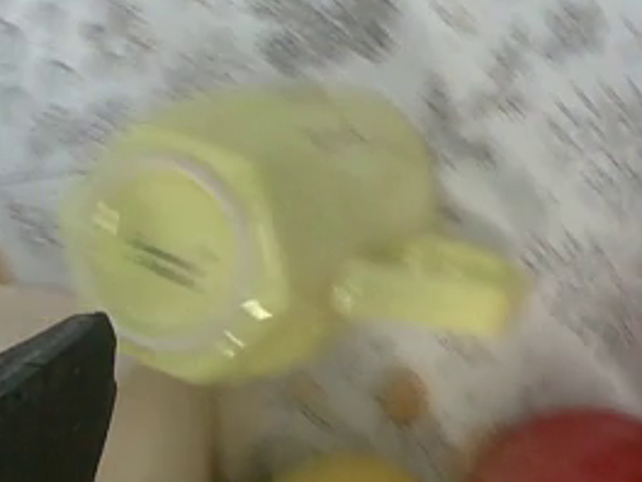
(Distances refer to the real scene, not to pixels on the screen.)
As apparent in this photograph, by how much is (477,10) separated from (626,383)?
5.12 inches

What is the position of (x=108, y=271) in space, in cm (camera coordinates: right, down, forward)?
(-5.1, 0.7, 23.5)

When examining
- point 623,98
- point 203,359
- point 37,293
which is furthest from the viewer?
point 37,293

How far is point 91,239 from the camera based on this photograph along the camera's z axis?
235mm

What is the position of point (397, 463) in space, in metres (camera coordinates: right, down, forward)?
(0.027, 0.078, 0.335)

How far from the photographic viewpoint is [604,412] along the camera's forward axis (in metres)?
0.30

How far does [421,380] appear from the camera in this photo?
32.7 centimetres

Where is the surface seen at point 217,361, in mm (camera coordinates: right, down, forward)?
(-24, 29, 230)

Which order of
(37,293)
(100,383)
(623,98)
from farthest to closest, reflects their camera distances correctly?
(37,293) → (623,98) → (100,383)

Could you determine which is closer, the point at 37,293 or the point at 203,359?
the point at 203,359

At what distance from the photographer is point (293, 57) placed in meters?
0.33

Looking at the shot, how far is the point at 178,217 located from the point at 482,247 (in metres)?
0.12

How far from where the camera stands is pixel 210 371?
0.23 metres

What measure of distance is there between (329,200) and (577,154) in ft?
0.34

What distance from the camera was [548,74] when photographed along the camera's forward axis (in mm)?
298

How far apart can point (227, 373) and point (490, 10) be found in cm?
14.8

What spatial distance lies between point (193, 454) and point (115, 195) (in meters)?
0.12

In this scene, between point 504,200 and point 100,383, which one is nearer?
point 100,383

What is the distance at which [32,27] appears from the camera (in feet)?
1.19

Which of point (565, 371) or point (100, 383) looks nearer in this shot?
point (100, 383)

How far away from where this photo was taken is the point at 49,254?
0.37 meters

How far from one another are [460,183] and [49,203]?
0.526ft

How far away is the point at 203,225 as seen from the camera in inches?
8.83
